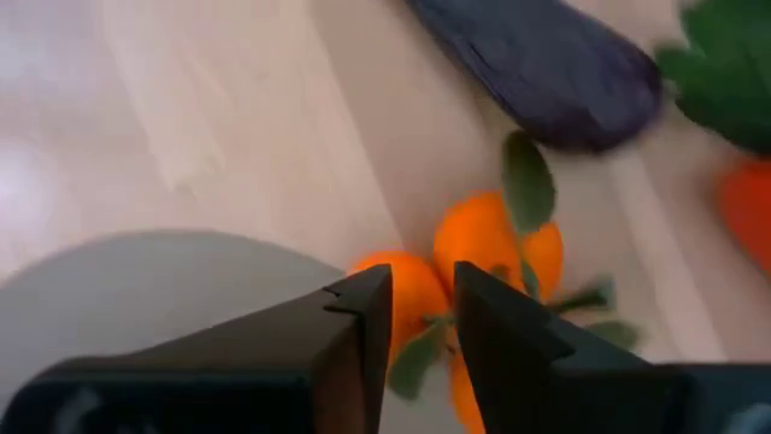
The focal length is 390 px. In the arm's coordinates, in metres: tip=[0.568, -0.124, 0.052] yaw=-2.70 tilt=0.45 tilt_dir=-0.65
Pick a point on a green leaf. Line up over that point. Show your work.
Green leaf: at (528, 218)
Going straight down, the gripper lands at: (431, 270)
Gap right in the picture ~ 0.033 m
Gap up in the picture ~ 0.018 m
Picture right, in the arm's axes = (cos(yaw), sin(yaw)) = (cos(-2.70), sin(-2.70)) = (-0.904, -0.427)
Picture up, in the arm's axes = (-sin(yaw), cos(yaw)) = (0.427, -0.904)
Move = gap right * picture right + gap up * picture up = 0.033 * (-0.904, -0.427) + 0.018 * (0.427, -0.904) = (-0.022, -0.030) m
Goal = tip + move = (0.568, -0.124) + (-0.022, -0.030) = (0.546, -0.154) m
Distance to move = sqrt((-0.022)**2 + (-0.030)**2) = 0.037 m
Lined up to begin with (within 0.02 m)? 0.037 >= 0.02, so no
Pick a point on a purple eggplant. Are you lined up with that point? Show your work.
Purple eggplant: at (571, 78)
Going straight down, the gripper lands at: (431, 270)
Gap right in the picture ~ 0.043 m
Gap up in the picture ~ 0.059 m
Picture right, in the arm's axes = (cos(yaw), sin(yaw)) = (cos(-2.70), sin(-2.70)) = (-0.904, -0.427)
Picture up, in the arm's axes = (-sin(yaw), cos(yaw)) = (0.427, -0.904)
Move = gap right * picture right + gap up * picture up = 0.043 * (-0.904, -0.427) + 0.059 * (0.427, -0.904) = (-0.014, -0.072) m
Goal = tip + move = (0.568, -0.124) + (-0.014, -0.072) = (0.554, -0.196) m
Distance to move = sqrt((-0.014)**2 + (-0.072)**2) = 0.073 m
Lined up (within 0.02 m)? 0.073 >= 0.02, so no
